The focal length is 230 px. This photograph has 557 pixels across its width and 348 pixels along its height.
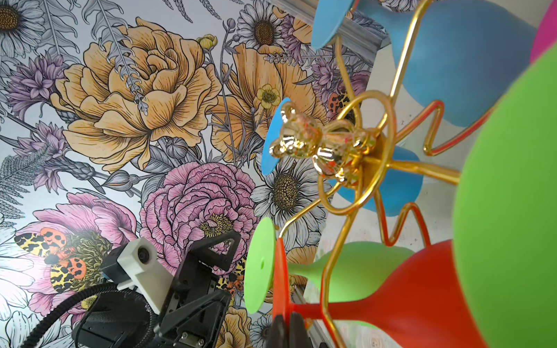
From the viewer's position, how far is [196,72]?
23.45 inches

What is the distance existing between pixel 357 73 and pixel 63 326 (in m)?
1.017

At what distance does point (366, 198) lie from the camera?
111 mm

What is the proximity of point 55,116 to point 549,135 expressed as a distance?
0.727m

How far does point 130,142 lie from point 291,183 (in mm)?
420

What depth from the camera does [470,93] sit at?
0.614 ft

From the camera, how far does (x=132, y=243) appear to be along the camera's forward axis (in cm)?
27.7

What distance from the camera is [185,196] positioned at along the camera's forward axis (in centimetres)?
62.2

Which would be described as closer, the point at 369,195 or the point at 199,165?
the point at 369,195

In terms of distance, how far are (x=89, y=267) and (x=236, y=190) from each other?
15.69 inches

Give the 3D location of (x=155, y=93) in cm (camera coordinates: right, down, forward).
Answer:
(-28.8, -17.3, 57.8)

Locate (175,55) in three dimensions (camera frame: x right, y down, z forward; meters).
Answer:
(-0.240, -0.256, 0.579)

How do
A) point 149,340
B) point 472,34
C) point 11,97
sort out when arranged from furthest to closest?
point 11,97 > point 149,340 > point 472,34

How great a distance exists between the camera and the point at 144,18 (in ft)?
1.823

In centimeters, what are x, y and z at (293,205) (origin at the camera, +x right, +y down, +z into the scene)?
(4.7, 9.5, 70.9)

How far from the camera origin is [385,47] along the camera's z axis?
630 mm

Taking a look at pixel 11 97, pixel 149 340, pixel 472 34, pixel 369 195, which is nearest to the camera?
pixel 369 195

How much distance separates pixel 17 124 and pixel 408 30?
2.386ft

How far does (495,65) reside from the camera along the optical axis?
175 millimetres

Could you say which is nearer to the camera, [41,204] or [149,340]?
[149,340]

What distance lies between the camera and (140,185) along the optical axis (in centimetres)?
59.1

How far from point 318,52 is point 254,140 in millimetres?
292

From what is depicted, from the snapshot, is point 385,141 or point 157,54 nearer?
point 385,141
